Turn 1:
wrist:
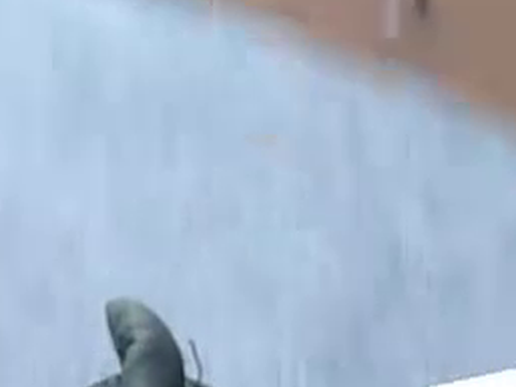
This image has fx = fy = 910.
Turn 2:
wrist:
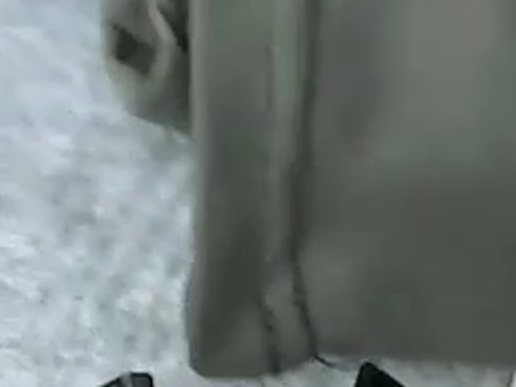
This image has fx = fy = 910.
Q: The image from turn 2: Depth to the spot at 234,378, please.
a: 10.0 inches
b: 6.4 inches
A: b
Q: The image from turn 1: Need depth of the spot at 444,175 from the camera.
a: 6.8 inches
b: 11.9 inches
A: b
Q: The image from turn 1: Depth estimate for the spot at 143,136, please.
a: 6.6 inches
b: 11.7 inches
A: b
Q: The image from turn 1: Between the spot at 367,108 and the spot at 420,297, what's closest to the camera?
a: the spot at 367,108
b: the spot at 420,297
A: b
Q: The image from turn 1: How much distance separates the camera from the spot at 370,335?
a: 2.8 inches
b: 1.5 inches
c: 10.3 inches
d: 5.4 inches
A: c
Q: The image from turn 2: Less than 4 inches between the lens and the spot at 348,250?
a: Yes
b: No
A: b
